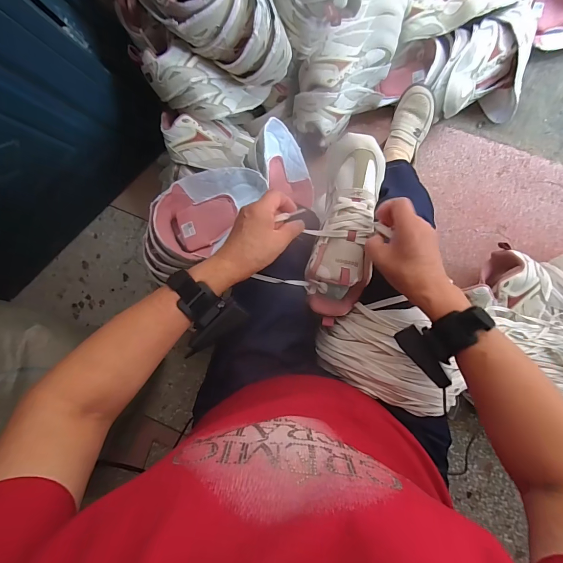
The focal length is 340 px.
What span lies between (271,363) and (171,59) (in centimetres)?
57.3

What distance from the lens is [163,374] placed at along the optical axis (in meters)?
1.003

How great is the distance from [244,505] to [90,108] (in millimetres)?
798

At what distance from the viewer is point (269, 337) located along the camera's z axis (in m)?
0.465

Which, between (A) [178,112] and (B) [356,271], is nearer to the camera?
(B) [356,271]

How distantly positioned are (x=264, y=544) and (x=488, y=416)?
0.241m

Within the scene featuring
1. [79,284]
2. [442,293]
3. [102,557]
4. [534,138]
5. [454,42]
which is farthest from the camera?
[79,284]

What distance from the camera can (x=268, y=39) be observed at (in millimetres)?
597

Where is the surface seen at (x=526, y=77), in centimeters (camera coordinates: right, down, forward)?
(64.3, -53.5, 89.0)

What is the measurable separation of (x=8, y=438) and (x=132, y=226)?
82.8cm

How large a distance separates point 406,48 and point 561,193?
53.8 centimetres

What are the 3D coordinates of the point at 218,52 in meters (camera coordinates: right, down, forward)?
(-0.116, -0.423, 0.625)

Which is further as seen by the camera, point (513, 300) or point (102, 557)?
point (513, 300)

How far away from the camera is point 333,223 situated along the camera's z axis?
1.442ft

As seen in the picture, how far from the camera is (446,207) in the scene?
0.867 m

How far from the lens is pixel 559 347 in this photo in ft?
2.264

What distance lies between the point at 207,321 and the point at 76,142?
60.4cm

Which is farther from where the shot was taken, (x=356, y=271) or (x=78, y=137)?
(x=78, y=137)

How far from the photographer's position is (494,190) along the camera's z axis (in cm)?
85.9

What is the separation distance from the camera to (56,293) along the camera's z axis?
1.038 m

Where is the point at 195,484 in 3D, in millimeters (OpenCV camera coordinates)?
(-52, 122, 204)

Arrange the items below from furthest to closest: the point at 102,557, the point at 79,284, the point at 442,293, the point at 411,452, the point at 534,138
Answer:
the point at 79,284
the point at 534,138
the point at 411,452
the point at 442,293
the point at 102,557

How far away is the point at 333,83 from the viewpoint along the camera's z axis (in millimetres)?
738
